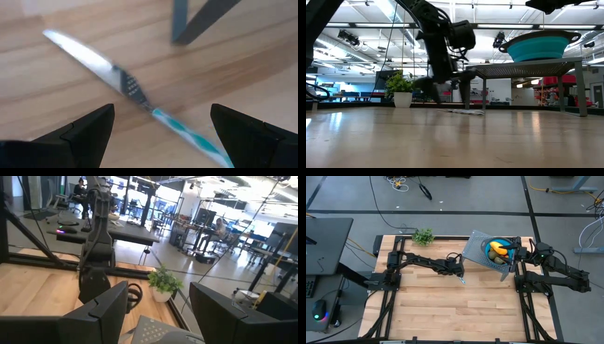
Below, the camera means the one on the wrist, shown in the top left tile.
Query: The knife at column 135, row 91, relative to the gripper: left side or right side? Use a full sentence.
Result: With respect to the fingers, the knife at column 135, row 91 is located on the left.
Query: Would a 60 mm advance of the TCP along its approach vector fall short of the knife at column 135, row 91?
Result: Nope.
